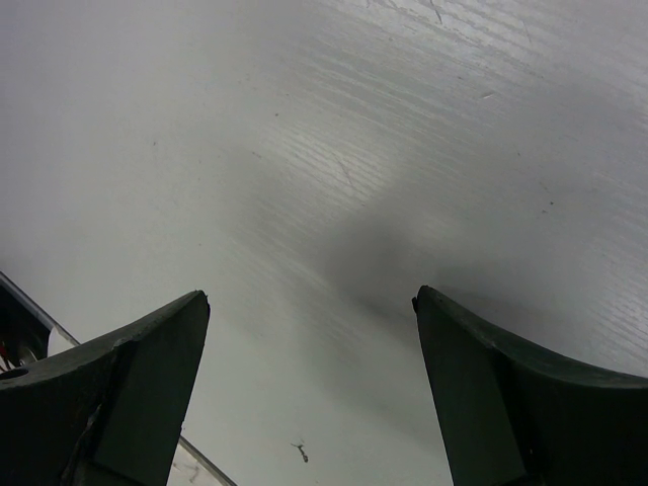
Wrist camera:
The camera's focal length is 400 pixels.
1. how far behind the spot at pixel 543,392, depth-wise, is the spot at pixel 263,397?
15.5 cm
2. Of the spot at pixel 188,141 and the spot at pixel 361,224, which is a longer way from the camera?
the spot at pixel 188,141
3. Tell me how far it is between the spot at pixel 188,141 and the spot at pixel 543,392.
17.3 cm
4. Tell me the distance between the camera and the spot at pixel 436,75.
12.7 cm
